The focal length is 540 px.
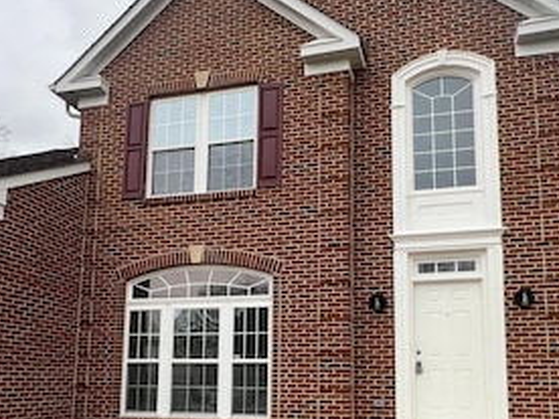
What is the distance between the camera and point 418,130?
8445 mm

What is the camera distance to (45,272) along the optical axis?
796 cm

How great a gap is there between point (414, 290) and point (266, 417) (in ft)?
9.23

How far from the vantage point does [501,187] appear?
7690 millimetres

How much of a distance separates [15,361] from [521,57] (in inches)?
327

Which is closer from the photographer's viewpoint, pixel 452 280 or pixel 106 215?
pixel 452 280

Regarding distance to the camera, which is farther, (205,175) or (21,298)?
(205,175)

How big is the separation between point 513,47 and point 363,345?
4801mm

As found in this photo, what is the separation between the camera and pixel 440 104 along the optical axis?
27.8 feet

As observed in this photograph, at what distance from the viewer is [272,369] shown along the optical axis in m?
7.40

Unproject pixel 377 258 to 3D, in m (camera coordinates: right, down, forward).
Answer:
(1.44, 0.77, 7.81)

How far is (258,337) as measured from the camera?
7649 mm

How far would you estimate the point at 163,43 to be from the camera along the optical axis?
975 cm

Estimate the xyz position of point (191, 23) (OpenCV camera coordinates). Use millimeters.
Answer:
(-1439, -2915, 9706)

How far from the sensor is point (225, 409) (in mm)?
7423

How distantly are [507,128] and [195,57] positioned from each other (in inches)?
197

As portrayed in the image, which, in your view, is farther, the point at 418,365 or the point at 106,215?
the point at 106,215

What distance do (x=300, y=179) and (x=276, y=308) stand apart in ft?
6.46

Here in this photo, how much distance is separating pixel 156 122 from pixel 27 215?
269 cm

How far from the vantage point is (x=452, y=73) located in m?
8.52

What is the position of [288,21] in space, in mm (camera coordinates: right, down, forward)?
(155, -2777, 9103)
